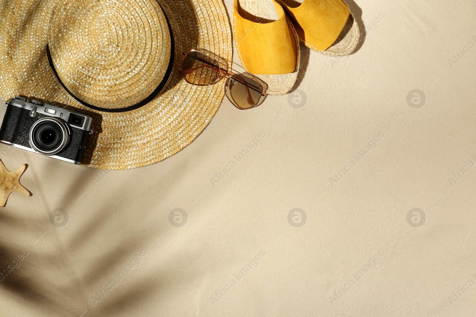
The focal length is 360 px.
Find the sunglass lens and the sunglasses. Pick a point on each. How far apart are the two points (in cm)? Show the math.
Sunglass lens: pixel (200, 69), depth ≈ 54.0 cm
Sunglasses: pixel (214, 73), depth ≈ 55.2 cm
Offset in the image plane ≈ 2.0 cm
Depth offset = 55.2 − 54.0 = 1.2 cm
Total distance = √(offset in the image plane² + depth offset²) = √(2.0² + 1.2²) = 2.3 cm
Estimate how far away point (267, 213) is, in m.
0.613
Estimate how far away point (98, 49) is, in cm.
46.0
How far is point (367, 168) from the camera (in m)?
0.616
